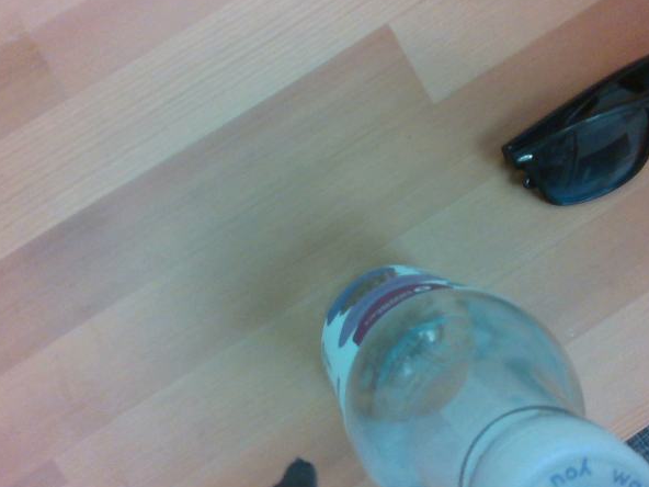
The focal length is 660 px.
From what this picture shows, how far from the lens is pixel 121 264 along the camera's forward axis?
0.313 m

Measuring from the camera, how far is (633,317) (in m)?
0.343

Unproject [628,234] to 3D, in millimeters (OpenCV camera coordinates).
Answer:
(156, -5, 343)

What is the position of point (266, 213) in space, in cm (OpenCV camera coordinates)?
(-2.8, -1.5, 32.0)

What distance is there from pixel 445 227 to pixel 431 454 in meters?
0.181

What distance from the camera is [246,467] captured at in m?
0.320

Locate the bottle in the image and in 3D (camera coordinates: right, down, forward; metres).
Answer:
[447,404], at (0.031, 0.040, 0.167)

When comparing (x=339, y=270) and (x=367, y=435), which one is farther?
(x=339, y=270)

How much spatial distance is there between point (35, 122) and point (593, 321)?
288 mm

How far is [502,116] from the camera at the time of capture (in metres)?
0.333

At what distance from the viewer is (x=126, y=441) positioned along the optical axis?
314 millimetres

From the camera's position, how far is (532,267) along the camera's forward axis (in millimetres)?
336

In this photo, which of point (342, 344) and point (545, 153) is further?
point (545, 153)

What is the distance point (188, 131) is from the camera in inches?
12.41

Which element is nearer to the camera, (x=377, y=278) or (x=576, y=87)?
(x=377, y=278)

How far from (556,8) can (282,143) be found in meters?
0.155

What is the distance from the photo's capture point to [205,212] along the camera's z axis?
0.317 meters

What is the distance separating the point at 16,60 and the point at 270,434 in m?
0.209
